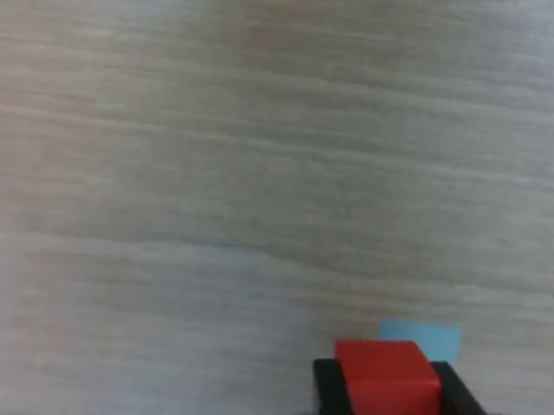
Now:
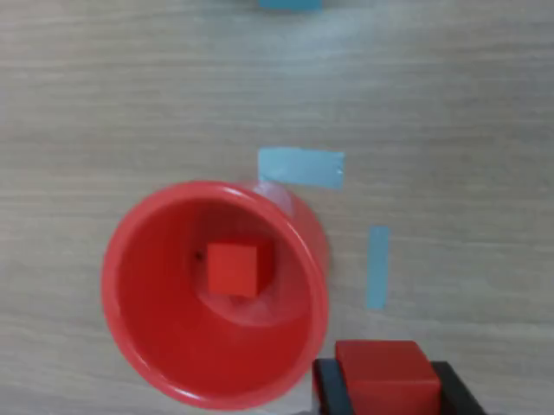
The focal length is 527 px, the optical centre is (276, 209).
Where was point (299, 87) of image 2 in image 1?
out of view
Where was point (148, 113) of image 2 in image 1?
out of view
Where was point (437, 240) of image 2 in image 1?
[53, 113]
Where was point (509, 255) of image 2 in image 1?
[153, 142]
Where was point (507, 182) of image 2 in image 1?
[148, 28]
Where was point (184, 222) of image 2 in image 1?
out of view
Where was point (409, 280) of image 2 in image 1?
[14, 174]
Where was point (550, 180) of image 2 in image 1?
[206, 29]
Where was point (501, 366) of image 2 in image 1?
[145, 304]
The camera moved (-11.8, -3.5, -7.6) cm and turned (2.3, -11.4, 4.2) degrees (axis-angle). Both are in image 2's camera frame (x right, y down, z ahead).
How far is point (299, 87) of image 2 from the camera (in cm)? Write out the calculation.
In image 1: out of view, so can't triangulate
Estimated depth ≈ 26.2 cm
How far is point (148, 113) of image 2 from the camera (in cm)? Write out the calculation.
In image 1: out of view, so can't triangulate
Estimated depth ≈ 28.2 cm
